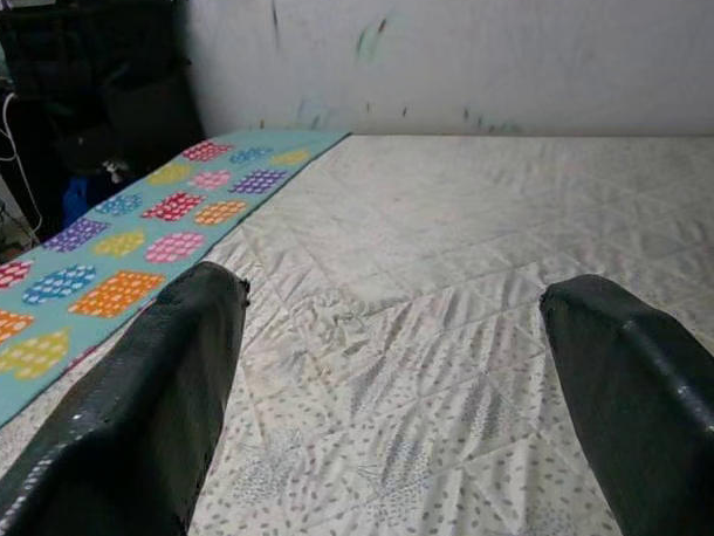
From this vantage point, how far off is pixel x=153, y=375? 6.4 centimetres
Which is closer to where the photo was taken from, pixel x=675, y=366 or pixel x=14, y=392? Pixel x=675, y=366
Along the viewing direction, how far away is pixel x=405, y=235? 95.4 centimetres
How far away from the viewer does pixel x=533, y=144 sit? 128.0 centimetres
Give me the depth of pixel x=222, y=317. 8.6 centimetres
So how far away from us is pixel x=187, y=478 in this picture? 7.4 centimetres
Pixel x=405, y=235 and pixel x=675, y=366: distance? 89.2 centimetres
How much distance lies between pixel x=187, y=478 and pixel x=14, y=392, point to point? 82.1 centimetres
